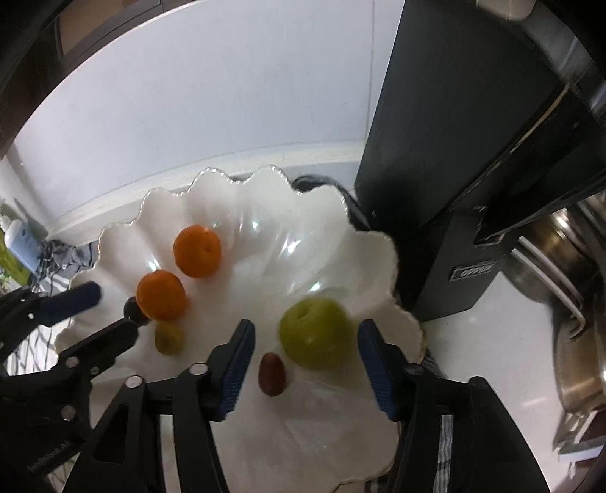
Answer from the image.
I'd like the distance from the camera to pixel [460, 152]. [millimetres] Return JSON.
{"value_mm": 72}
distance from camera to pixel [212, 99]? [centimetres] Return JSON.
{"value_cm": 17.8}
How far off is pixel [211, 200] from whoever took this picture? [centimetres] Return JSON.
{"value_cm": 20.6}
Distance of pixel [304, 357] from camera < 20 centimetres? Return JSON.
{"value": true}
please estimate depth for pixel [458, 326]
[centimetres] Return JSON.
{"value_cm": 17.4}
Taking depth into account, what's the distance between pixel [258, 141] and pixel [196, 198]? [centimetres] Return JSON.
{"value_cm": 9.3}
